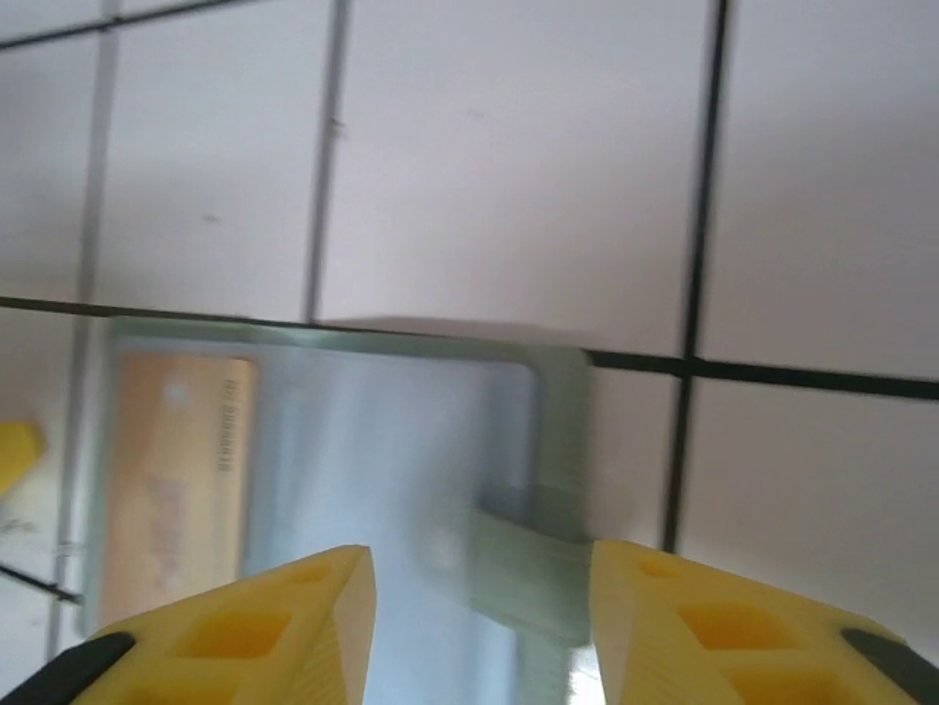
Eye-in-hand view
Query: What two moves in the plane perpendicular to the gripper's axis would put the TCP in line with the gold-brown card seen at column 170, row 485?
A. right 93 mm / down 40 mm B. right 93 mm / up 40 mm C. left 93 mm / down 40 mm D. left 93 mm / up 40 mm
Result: C. left 93 mm / down 40 mm
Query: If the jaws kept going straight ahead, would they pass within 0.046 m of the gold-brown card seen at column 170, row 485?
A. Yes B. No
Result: B. No
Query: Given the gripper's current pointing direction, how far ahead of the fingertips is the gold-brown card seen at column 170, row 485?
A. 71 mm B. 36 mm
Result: A. 71 mm
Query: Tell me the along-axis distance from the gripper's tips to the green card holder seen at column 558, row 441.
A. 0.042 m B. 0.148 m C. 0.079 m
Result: A. 0.042 m
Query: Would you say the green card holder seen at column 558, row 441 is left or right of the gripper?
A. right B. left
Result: A. right
